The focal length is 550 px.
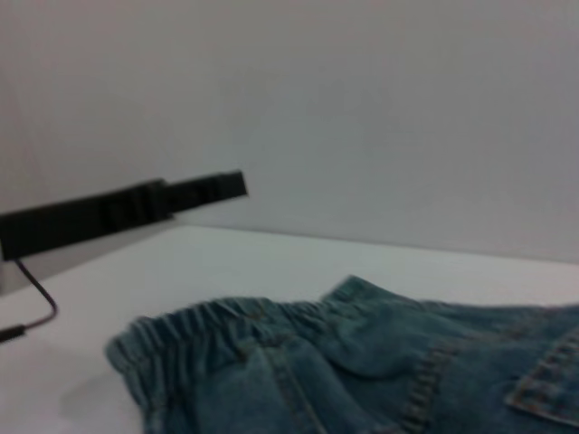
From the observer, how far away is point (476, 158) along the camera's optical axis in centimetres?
40.2

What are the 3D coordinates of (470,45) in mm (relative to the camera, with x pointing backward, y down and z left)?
(-370, -117, -117)

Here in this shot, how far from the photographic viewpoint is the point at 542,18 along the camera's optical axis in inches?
13.07

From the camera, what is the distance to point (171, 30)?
58.9cm

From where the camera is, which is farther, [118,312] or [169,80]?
[169,80]

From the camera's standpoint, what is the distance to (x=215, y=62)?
1.846 ft

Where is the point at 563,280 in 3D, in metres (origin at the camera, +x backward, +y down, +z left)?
(-0.334, 0.037, -0.161)

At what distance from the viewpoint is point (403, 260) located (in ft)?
1.364

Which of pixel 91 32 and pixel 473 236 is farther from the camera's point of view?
pixel 91 32

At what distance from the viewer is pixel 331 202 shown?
52.4 centimetres

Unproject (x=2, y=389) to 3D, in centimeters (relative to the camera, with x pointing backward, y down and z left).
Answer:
(-36.1, 11.1, 19.2)

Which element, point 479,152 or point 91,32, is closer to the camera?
point 479,152

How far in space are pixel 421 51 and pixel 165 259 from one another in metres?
0.313

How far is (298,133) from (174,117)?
0.643ft

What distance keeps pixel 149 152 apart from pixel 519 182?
1.562 feet

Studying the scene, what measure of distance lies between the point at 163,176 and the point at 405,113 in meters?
0.386

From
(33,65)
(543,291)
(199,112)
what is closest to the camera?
(543,291)

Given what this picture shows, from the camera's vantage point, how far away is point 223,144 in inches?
23.82

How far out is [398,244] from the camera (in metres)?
0.455

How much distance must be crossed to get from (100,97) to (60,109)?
0.123 metres

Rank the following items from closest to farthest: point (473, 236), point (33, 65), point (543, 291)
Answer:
point (543, 291) → point (473, 236) → point (33, 65)

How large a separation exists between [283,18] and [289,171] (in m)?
0.144

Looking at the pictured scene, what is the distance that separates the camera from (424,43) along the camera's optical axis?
0.393 m
